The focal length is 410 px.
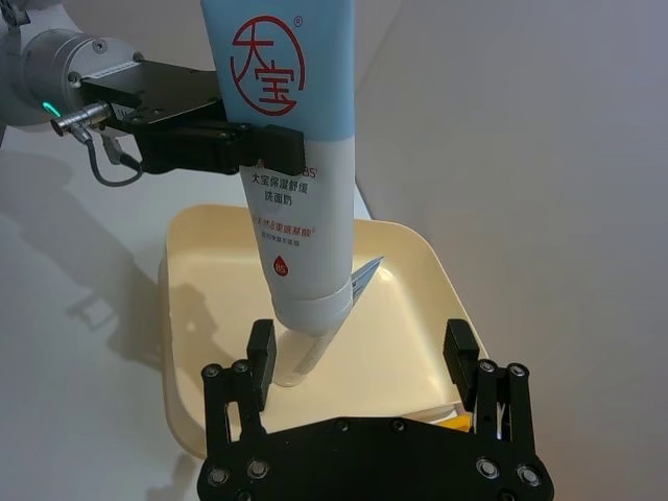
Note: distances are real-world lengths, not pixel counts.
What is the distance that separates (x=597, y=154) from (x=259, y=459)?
40.6 centimetres

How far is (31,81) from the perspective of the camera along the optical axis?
247 mm

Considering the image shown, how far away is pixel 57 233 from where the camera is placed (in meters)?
0.428

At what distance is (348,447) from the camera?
11.4 centimetres

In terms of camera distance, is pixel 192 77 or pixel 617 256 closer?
pixel 192 77

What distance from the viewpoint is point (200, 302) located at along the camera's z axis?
1.477 feet

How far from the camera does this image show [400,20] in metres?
0.641

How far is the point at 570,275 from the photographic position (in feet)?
1.310

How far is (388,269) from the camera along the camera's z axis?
0.605m

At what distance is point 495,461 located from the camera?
10.9cm

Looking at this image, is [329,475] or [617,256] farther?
[617,256]

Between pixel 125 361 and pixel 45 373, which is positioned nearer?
pixel 45 373

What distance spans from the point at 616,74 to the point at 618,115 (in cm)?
3.8

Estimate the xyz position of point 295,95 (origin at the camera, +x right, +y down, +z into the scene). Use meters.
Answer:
(-0.016, -0.063, 0.166)

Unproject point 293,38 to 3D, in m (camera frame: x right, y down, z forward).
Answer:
(-0.016, -0.080, 0.153)

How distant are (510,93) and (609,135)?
0.128 metres

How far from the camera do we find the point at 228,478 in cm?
10.8

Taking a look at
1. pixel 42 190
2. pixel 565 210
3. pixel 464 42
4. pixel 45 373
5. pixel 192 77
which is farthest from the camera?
pixel 464 42

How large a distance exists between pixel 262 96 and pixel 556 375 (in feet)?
1.285

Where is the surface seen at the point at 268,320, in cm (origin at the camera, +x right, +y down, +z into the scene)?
(-2.7, 2.8, 16.5)

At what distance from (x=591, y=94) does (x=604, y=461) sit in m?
0.339

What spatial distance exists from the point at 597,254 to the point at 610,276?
0.074 ft

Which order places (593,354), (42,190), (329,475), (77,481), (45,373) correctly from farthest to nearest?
(42,190), (593,354), (45,373), (77,481), (329,475)
